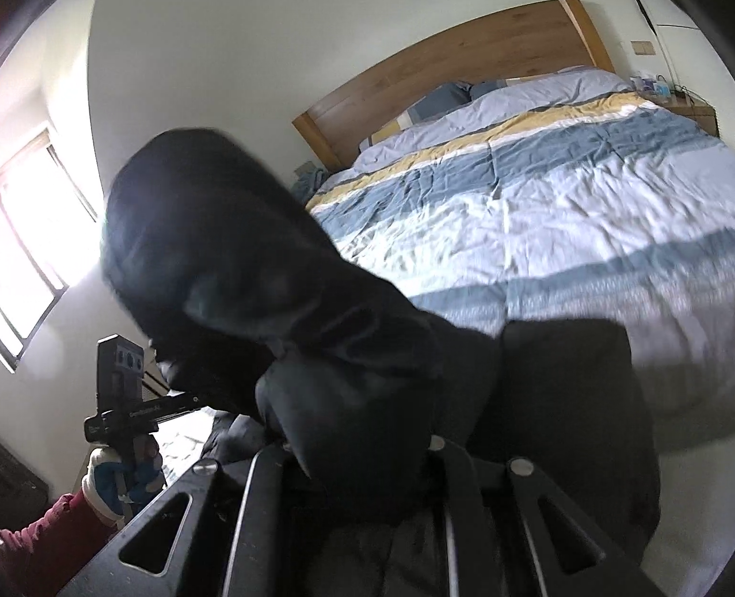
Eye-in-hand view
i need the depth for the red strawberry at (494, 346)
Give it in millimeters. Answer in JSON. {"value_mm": null}
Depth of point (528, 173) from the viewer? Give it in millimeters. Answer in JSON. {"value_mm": 527}
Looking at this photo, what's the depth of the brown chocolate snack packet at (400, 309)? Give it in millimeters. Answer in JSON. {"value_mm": null}
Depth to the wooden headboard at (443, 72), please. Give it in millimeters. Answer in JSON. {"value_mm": 1097}
